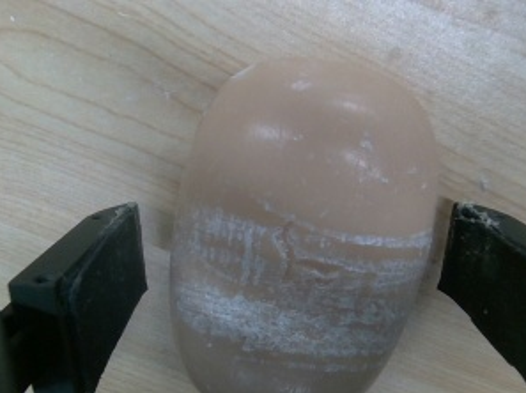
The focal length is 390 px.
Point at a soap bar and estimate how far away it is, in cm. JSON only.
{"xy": [305, 239], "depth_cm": 7.2}
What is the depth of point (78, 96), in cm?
9.8
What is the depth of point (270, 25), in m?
0.089
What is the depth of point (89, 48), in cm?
9.4
